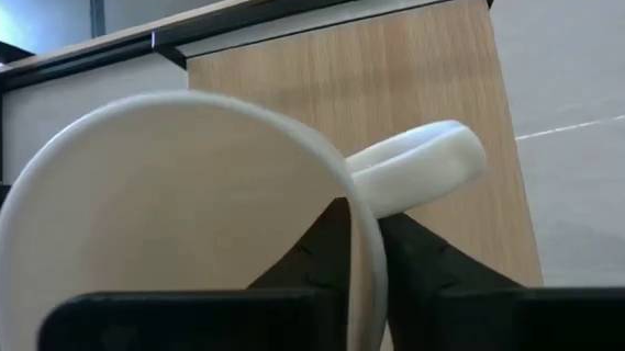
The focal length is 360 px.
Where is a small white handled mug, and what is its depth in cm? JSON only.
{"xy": [166, 197], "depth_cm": 11.9}
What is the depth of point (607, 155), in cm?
31.5
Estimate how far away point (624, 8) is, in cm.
32.8
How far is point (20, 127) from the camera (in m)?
0.455
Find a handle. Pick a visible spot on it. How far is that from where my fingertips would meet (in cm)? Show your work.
Where the fingertips would meet: pixel (369, 214), depth ≈ 10.9 cm
Handle: pixel (415, 166), depth ≈ 9.0 cm
Forward = object depth - fingertip depth = 9.0 - 10.9 = -1.9 cm
Right of the fingertips ≈ 1.0 cm
Down from the fingertips ≈ -1.5 cm
Distance = √(forward² + right² + down²) = √((-1.9)² + 1.0² + (-1.5)²) = 2.6 cm
